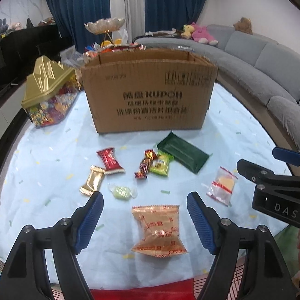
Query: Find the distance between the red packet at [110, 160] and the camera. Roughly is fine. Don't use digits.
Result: Twenty-three centimetres.
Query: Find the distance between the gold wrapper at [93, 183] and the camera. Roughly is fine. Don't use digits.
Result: Twenty-one centimetres.
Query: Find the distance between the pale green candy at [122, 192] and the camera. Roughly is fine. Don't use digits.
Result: Twenty centimetres.
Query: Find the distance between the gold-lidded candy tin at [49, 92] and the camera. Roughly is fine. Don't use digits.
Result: Twenty-six centimetres.
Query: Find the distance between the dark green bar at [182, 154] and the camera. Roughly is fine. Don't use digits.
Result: Twenty-five centimetres.
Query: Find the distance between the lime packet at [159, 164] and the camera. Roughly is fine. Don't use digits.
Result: Twenty-three centimetres.
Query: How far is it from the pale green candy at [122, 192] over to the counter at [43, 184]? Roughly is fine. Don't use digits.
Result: Sixteen centimetres.
